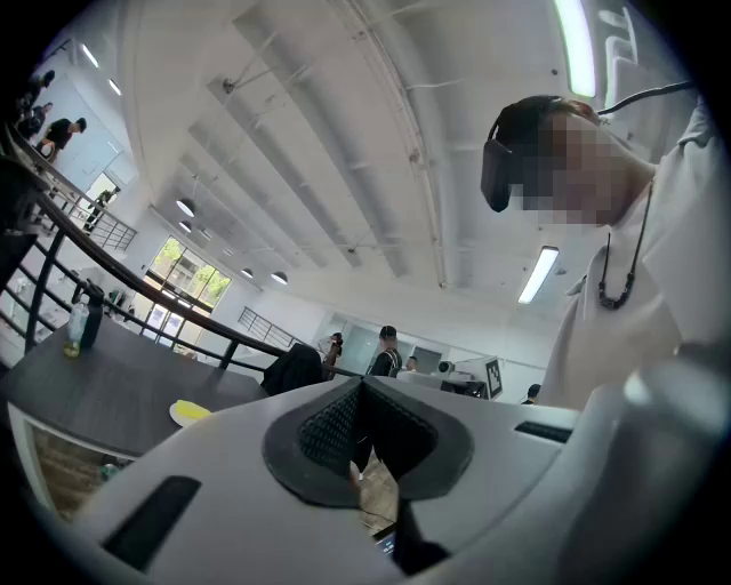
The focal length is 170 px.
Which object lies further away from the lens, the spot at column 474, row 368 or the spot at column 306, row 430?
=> the spot at column 474, row 368
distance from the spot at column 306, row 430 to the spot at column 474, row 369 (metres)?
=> 0.254m
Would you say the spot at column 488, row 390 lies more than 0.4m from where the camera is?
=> no
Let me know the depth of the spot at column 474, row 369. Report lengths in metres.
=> 0.221m
